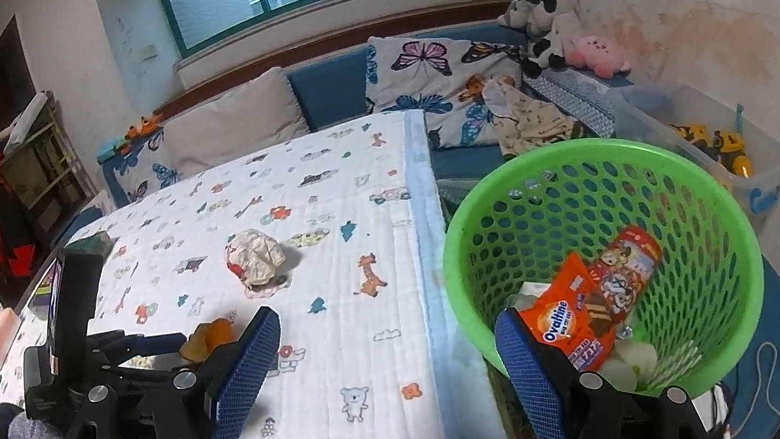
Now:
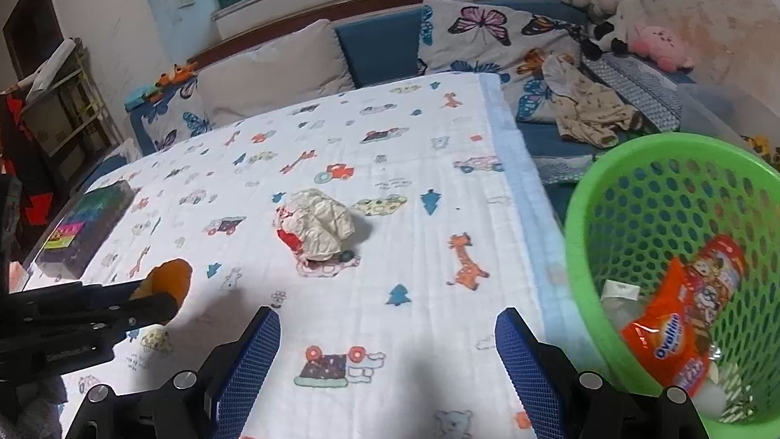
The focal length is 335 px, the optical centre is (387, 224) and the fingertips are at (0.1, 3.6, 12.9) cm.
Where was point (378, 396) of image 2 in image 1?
[300, 380]
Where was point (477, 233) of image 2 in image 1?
[381, 252]
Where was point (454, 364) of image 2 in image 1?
[356, 352]
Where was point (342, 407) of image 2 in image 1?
[274, 390]
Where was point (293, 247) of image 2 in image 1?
[239, 275]
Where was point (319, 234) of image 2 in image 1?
[256, 264]
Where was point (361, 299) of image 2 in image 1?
[290, 311]
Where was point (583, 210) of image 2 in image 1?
[462, 223]
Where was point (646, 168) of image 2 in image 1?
[537, 177]
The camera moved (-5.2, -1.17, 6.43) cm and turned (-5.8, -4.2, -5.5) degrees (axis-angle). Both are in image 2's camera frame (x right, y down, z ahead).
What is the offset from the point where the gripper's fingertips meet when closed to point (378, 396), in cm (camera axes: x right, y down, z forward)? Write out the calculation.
Same point in image 1: (300, 380)
Lens distortion: noticeable, but triangulation still works here
With the camera's turn undone = (300, 380) rotated by (5.8, 4.2, 5.5) degrees = (317, 331)
Shift in y = 331 - 396 = -65 px
Pixels from centre = 331 - 224 = 107 px
Depth = (focal length · move down - pixels from centre · move ahead) / shift = (335 · (-1.17) - 107 · 6.43) / (-65) = (-391.95 - 688.01) / (-65) = -1079.96 / (-65) = 16.6 cm
Right of the camera ≈ -0.5 cm
Down from the camera ≈ 9.4 cm
From the fingertips = (right, down, depth) - fingertips = (-0.5, 9.4, 16.6) - (0.1, 3.6, 12.9) = (-0.6, 5.8, 3.7) cm
Would closing now pinch that exact spot? no
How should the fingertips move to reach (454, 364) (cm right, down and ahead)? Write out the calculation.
Same point in image 1: (356, 352)
Lens distortion: too large to triangulate
Depth by eye ≈ 17.7 cm
Right of the camera ≈ 3.9 cm
Down from the camera ≈ 8.0 cm
From the fingertips = (right, down, depth) - fingertips = (3.9, 8.0, 17.7) - (0.1, 3.6, 12.9) = (3.8, 4.4, 4.8) cm
Would closing now pinch that exact spot? no
